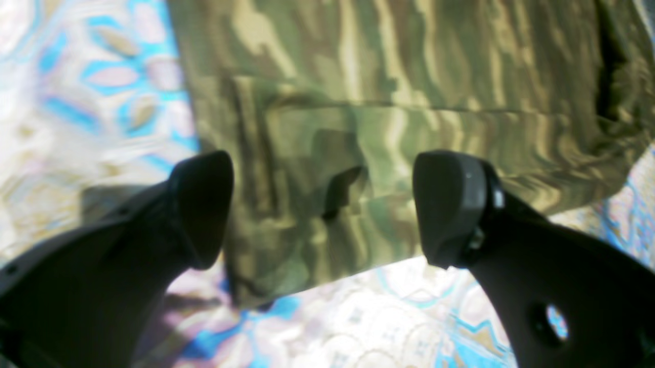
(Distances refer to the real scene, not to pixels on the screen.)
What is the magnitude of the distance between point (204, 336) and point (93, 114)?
11.0 cm

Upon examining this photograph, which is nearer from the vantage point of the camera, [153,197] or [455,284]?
[153,197]

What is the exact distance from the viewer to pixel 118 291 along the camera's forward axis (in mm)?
61

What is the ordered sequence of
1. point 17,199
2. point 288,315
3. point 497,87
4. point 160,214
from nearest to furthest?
point 160,214, point 17,199, point 288,315, point 497,87

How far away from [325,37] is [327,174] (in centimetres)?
8.1

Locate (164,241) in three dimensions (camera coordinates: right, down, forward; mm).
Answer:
(-44, 14, 72)

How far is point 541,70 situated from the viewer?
25.7 cm

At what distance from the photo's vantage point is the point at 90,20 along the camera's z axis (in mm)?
118

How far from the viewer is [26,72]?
0.109 m

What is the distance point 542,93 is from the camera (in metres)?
0.253

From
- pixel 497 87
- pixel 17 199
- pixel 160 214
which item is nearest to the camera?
pixel 160 214

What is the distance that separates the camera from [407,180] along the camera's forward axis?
169 millimetres

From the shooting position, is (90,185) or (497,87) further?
(497,87)

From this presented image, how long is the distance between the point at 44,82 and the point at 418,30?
202 mm

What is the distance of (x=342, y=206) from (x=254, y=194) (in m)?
0.047

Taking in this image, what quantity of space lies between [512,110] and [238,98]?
0.705 ft

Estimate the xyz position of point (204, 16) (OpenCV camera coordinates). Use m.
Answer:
(-0.063, -0.084, 0.135)

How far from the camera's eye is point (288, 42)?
15.2 cm

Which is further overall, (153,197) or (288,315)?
(288,315)

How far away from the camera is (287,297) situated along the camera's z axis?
0.483 feet

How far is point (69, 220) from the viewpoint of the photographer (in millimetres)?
111

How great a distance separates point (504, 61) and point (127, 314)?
285 millimetres

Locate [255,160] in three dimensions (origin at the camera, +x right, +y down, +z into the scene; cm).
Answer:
(-3.7, -1.3, 13.3)
